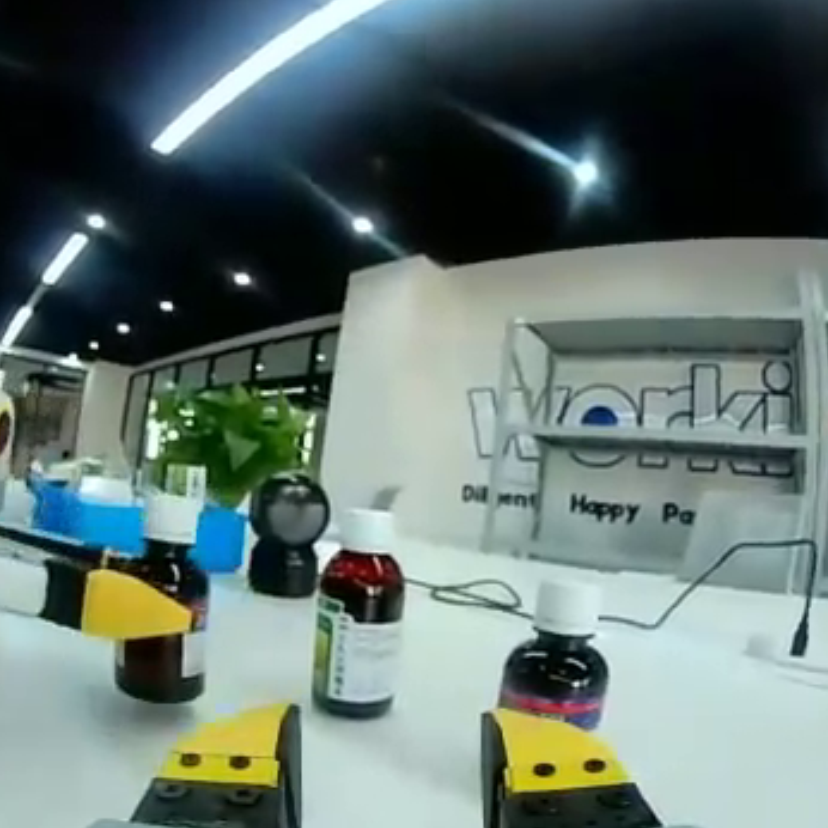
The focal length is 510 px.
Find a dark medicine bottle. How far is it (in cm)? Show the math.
Position in the image: (357, 635)
Edges: (319, 611), (400, 615)
Apparent size = sqrt((400 - 319)^2 + (615 - 611)^2) = 81 px
Actual size ≈ 4.3 cm
Depth = focal length * actual size / apparent size = 510 * 4.3 / 81 = 27.1 cm
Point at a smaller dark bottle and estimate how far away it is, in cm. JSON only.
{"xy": [556, 671], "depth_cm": 18.9}
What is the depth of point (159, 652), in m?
0.21
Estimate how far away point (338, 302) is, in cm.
447.5
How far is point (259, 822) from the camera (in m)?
0.06
